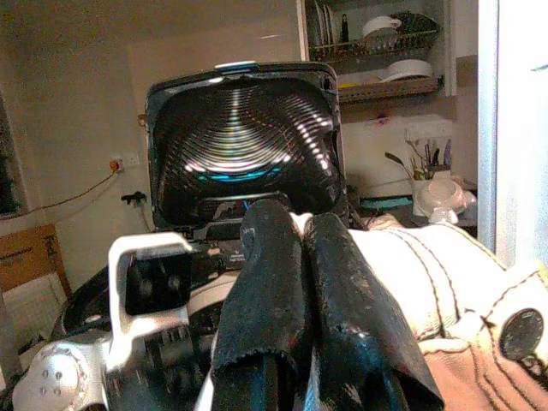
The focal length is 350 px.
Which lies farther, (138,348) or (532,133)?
(532,133)

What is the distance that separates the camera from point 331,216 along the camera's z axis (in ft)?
0.31

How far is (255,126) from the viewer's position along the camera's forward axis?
2.559 ft

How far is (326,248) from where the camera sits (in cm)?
7.4

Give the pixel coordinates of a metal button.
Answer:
[521, 335]

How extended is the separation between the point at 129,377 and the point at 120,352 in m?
0.02

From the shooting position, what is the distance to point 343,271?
66mm

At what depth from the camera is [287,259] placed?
0.223ft

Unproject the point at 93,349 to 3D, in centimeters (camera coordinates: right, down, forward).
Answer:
(-13.1, 10.9, 25.2)

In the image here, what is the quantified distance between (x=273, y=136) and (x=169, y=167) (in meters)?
0.26

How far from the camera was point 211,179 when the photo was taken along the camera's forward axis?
2.616ft

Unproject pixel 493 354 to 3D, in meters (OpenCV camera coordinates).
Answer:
(0.059, 0.041, 0.093)

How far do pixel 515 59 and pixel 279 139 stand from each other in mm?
508

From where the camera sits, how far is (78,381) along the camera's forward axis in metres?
0.25

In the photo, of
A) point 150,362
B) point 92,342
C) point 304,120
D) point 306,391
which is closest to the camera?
point 306,391

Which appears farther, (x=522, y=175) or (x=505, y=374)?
(x=522, y=175)

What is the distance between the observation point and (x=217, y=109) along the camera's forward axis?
79.3 centimetres

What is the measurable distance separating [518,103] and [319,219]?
325 mm
